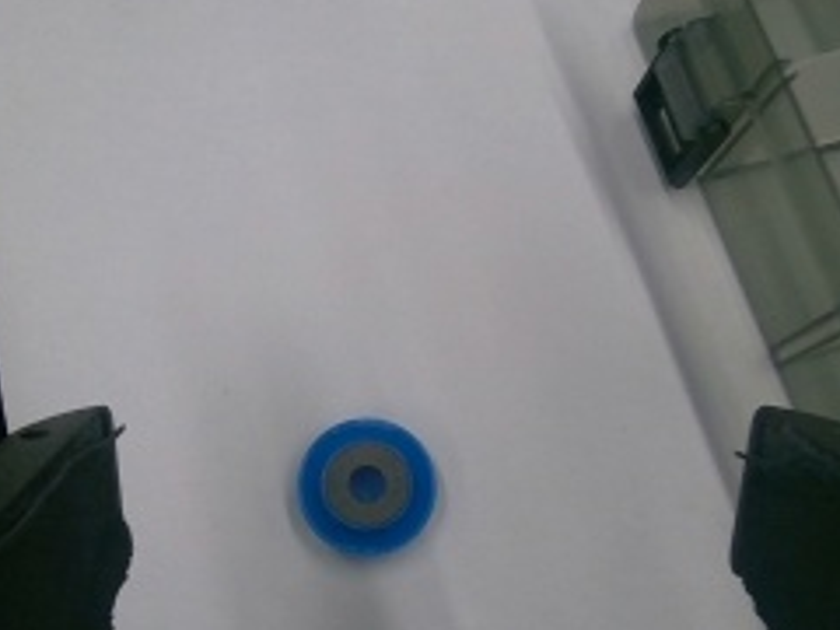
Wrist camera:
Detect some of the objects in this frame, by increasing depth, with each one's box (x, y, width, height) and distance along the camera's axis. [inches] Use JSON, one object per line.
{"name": "blue round wheel", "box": [298, 420, 140, 136], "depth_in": 6.4}
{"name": "black plastic clip", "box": [634, 21, 98, 168], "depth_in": 6.6}

